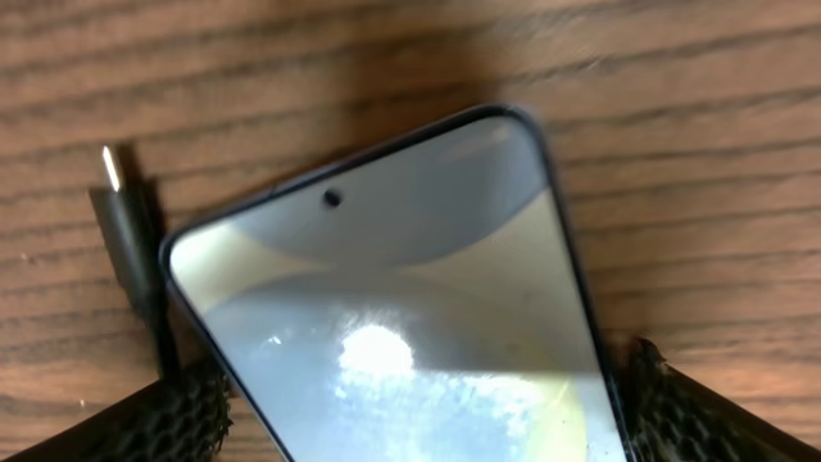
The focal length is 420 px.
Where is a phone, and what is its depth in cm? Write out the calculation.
Location: (380, 290)
Edges: (231, 374), (583, 275)
Size in the image = sqrt((583 - 231)^2 + (374 - 275)^2) = 366 px
Physical size ≈ 7.9 cm
Distance = focal length * physical size / size in the image = 420 * 7.9 / 366 = 9.1 cm
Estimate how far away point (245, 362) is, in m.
0.090
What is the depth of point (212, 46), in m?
0.073
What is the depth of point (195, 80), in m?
0.075
